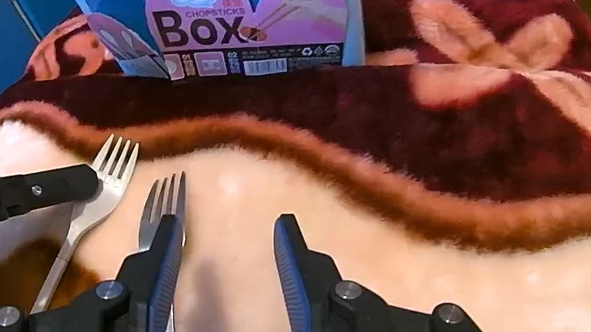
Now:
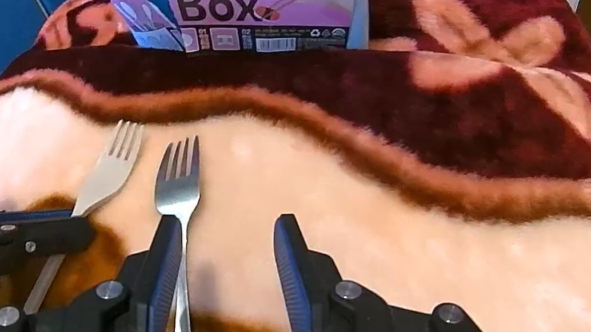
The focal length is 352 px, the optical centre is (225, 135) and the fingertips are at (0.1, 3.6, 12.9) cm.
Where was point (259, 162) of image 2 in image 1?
[249, 198]
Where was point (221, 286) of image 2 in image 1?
out of view
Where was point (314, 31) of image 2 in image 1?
[306, 49]
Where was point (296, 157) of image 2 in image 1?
[288, 192]
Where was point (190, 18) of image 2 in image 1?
[171, 43]
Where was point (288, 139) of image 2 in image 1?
[280, 172]
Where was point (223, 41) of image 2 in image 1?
[209, 66]
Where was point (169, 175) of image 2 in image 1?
[154, 214]
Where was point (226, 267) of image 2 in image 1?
[215, 315]
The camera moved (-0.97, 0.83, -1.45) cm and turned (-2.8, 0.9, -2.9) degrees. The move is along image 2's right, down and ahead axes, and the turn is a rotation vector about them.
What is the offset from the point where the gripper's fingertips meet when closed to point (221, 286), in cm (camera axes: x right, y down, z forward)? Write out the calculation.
Same point in image 1: out of view, so can't triangulate
Depth by eye: about 14.0 cm
Right of the camera: about -0.2 cm
Down from the camera: about 6.4 cm
From the fingertips = (right, down, depth) - fingertips = (-0.2, 6.4, 14.0) - (0.1, 3.6, 12.9) = (-0.3, 2.8, 1.1) cm
Is that point where the fingertips would close? no
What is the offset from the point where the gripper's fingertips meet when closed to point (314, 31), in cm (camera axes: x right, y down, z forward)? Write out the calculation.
Same point in image 1: (306, 49)
Lens distortion: small
Without the rotation = (306, 49) rotated by (2.8, -0.9, 2.9) degrees = (306, 35)
Disparity in x = 306 - 314 = -8 px, too small to triangulate
Depth by eye: about 21.2 cm
Right of the camera: about 5.7 cm
Down from the camera: about -6.7 cm
From the fingertips = (right, down, depth) - fingertips = (5.7, -6.7, 21.2) - (0.1, 3.6, 12.9) = (5.6, -10.3, 8.3) cm
Is that point where the fingertips would close? no
